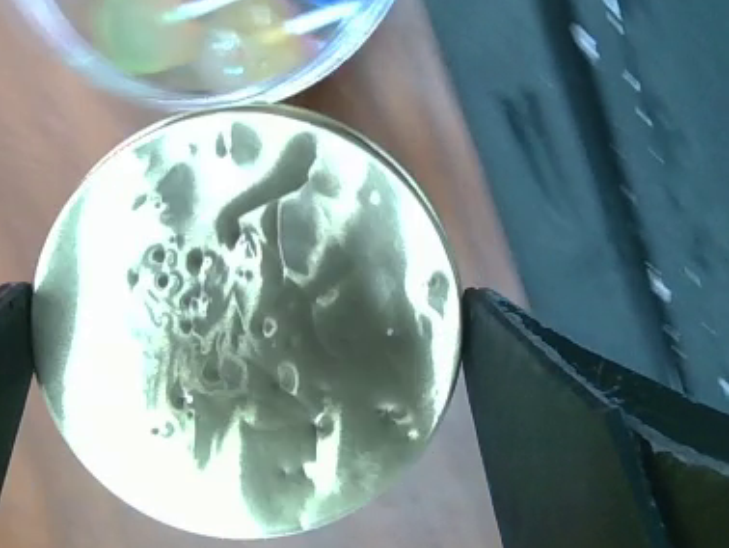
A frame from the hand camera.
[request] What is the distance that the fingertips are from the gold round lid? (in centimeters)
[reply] 1.8 centimeters
